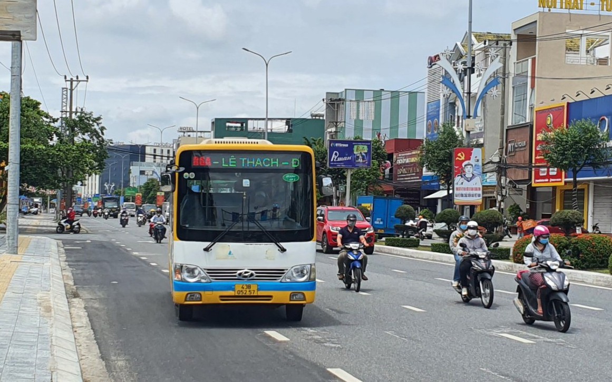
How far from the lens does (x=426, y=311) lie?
13539 mm

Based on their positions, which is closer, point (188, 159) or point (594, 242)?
point (188, 159)

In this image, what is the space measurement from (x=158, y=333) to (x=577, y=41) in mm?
45000

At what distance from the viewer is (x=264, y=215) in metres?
11.2

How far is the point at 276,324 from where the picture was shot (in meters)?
11.6

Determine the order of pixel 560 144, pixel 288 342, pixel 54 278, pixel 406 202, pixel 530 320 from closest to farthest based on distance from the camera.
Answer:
pixel 288 342, pixel 530 320, pixel 54 278, pixel 560 144, pixel 406 202

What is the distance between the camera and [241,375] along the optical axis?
8.02m

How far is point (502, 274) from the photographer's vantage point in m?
22.6

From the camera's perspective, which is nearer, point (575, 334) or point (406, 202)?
point (575, 334)

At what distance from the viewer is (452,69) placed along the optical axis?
32750 mm

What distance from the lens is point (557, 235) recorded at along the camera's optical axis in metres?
23.1

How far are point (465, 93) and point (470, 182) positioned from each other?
24921 millimetres

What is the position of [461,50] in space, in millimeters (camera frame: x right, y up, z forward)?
(12366, 11214, 60531)

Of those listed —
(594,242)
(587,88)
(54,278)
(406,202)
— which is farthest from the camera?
(406,202)

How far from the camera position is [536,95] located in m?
47.2

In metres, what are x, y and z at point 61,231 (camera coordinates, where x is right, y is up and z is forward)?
(-14.53, -2.40, 45.22)

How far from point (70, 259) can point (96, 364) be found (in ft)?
55.6

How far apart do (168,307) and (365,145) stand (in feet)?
119

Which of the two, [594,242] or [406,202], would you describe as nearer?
[594,242]

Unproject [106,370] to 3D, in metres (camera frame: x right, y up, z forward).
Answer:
(-2.20, -1.98, 8.38)

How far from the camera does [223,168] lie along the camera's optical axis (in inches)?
445

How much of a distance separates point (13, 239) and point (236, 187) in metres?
13.3

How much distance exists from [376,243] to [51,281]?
74.0 ft
